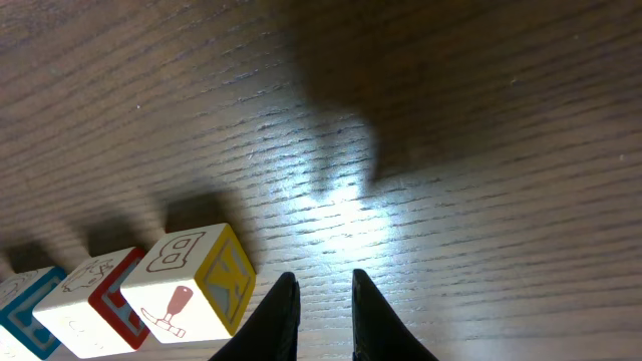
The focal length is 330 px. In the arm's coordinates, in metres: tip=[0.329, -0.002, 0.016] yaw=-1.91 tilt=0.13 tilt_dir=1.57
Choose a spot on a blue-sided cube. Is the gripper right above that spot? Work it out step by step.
Blue-sided cube: at (27, 341)
Spot straight below the gripper: (327, 238)
Error right in the picture ≈ -0.123 m
Error up in the picture ≈ -0.048 m
Picture right, in the arm's axes = (cos(yaw), sin(yaw)) = (cos(-1.91), sin(-1.91)) = (-0.333, -0.943)
Picture up, in the arm's axes = (-sin(yaw), cos(yaw)) = (0.943, -0.333)
Move = error right * picture right + error up * picture up = -0.123 * (-0.333, -0.943) + (-0.048) * (0.943, -0.333) = (-0.004, 0.132) m
New position = tip + move = (0.329, -0.002) + (-0.004, 0.132) = (0.325, 0.130) m
Distance to move = sqrt((-0.004)^2 + 0.132^2) = 0.132 m
Lined up (within 0.02 m)? 0.132 >= 0.02, so no
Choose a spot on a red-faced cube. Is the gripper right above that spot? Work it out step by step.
Red-faced cube: at (85, 314)
Spot straight below the gripper: (327, 238)
Error right in the picture ≈ -0.084 m
Error up in the picture ≈ -0.021 m
Picture right, in the arm's axes = (cos(yaw), sin(yaw)) = (cos(-1.91), sin(-1.91)) = (-0.333, -0.943)
Picture up, in the arm's axes = (-sin(yaw), cos(yaw)) = (0.943, -0.333)
Move = error right * picture right + error up * picture up = -0.084 * (-0.333, -0.943) + (-0.021) * (0.943, -0.333) = (0.008, 0.086) m
New position = tip + move = (0.329, -0.002) + (0.008, 0.086) = (0.337, 0.084) m
Distance to move = sqrt(0.008^2 + 0.086^2) = 0.086 m
Lined up (within 0.02 m)? 0.086 >= 0.02, so no
